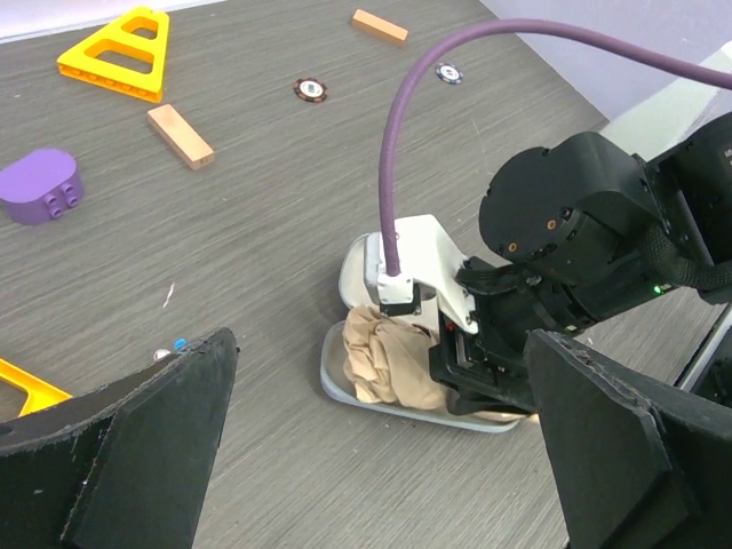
Of the two, the spot at (158, 140) and the spot at (216, 403), the one nearest the camera is the spot at (216, 403).
Ranking the spot at (135, 165) and the spot at (372, 312) by depth, the farther comes out as the spot at (135, 165).
In terms of distance to the camera, between the spot at (286, 260) and the spot at (562, 109) the larger belongs to the spot at (562, 109).
The distance of the spot at (524, 111) from the spot at (286, 260) is about forty-three centimetres.
